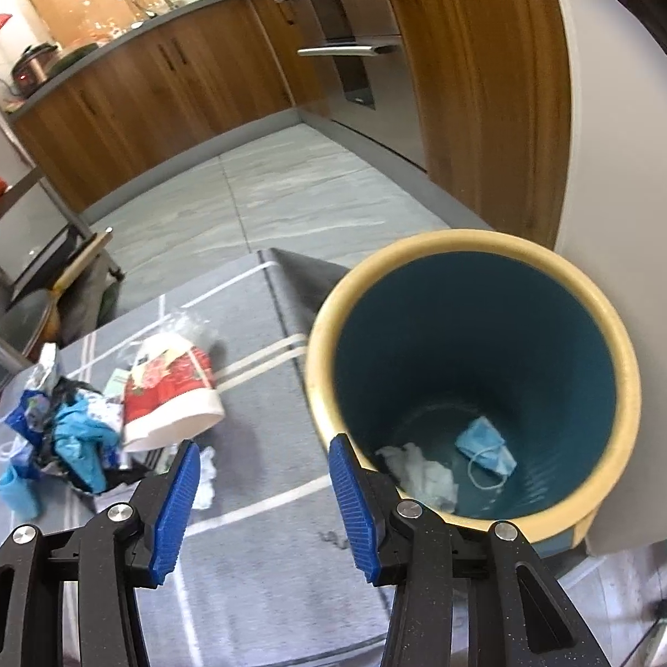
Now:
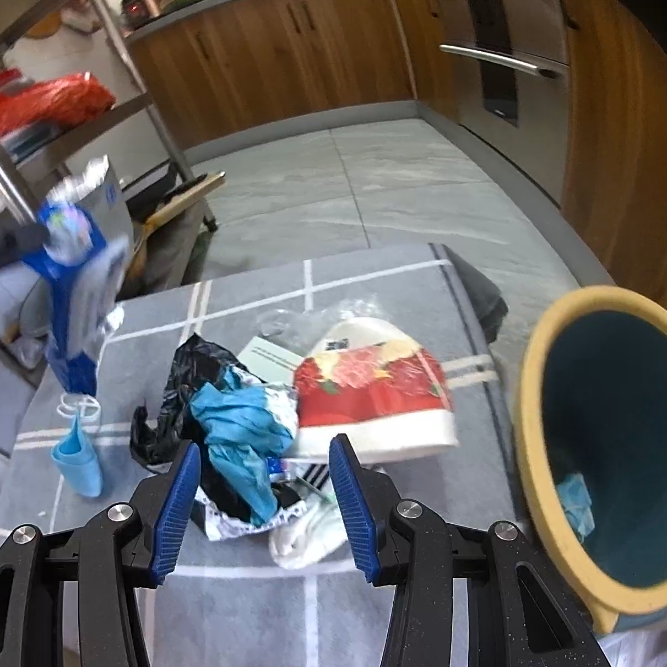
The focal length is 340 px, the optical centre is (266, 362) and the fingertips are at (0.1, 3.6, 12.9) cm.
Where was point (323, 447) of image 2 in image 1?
[136, 435]
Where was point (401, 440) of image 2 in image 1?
[172, 418]
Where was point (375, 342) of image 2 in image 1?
[164, 351]
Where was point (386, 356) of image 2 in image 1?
[169, 359]
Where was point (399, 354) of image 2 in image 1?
[177, 355]
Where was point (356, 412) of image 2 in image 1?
[150, 405]
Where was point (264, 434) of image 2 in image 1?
[84, 428]
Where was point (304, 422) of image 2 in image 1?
[126, 419]
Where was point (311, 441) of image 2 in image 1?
[130, 432]
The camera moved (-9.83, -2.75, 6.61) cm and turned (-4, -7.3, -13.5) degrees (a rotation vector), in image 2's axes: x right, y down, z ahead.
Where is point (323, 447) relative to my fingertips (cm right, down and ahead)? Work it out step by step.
In image 1: (136, 435)
Lens distortion: too large to triangulate
Depth by eye: about 16.6 cm
Right of the camera: about 2.9 cm
Down from the camera: about 4.3 cm
From the fingertips = (right, down, depth) - fingertips = (2.9, 4.3, 16.6) - (0.1, 3.6, 12.9) = (2.8, 0.7, 3.7) cm
Between the fingers? no
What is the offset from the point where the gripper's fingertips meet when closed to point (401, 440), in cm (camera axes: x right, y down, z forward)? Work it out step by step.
In image 1: (172, 418)
Lens distortion: too large to triangulate
Depth by eye: about 14.4 cm
Right of the camera: about 6.2 cm
Down from the camera: about 3.6 cm
From the fingertips = (right, down, depth) - fingertips = (6.2, 3.6, 14.4) - (0.1, 3.6, 12.9) = (6.1, 0.0, 1.5) cm
Between the fingers? no
